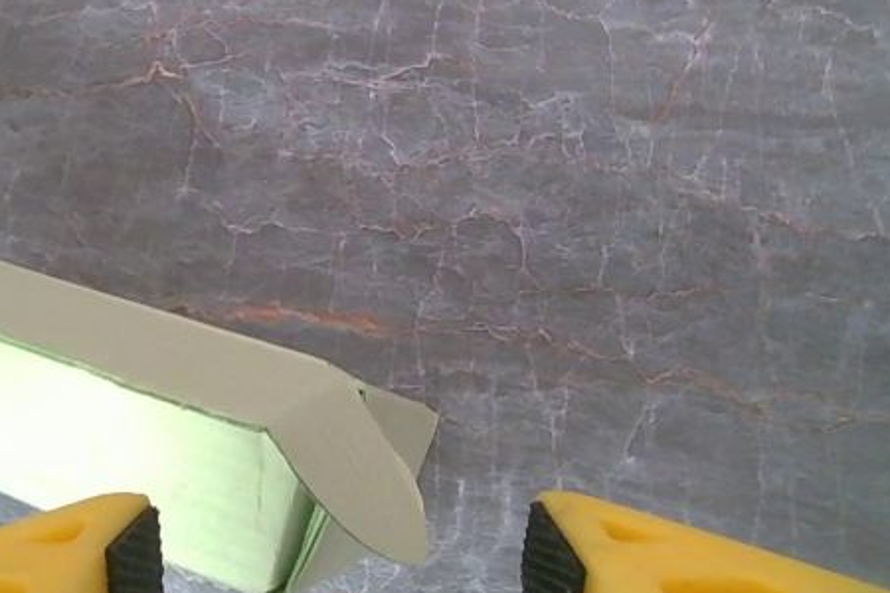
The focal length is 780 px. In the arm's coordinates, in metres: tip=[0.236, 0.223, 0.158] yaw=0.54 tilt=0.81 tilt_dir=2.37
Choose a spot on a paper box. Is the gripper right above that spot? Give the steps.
Paper box: at (56, 392)
Spot straight below the gripper: (466, 507)
Error right in the picture ~ -0.066 m
Error up in the picture ~ 0.022 m
Picture right, in the arm's axes = (cos(yaw), sin(yaw)) = (cos(0.54), sin(0.54)) = (0.858, 0.514)
Picture up, in the arm's axes = (-sin(yaw), cos(yaw)) = (-0.514, 0.858)
Move = error right * picture right + error up * picture up = -0.066 * (0.858, 0.514) + 0.022 * (-0.514, 0.858) = (-0.068, -0.015) m
Target = tip + move = (0.236, 0.223) + (-0.068, -0.015) = (0.168, 0.208) m
Length of the move = sqrt((-0.068)**2 + (-0.015)**2) = 0.070 m
Lined up (within 0.02 m)? 0.070 >= 0.02, so no
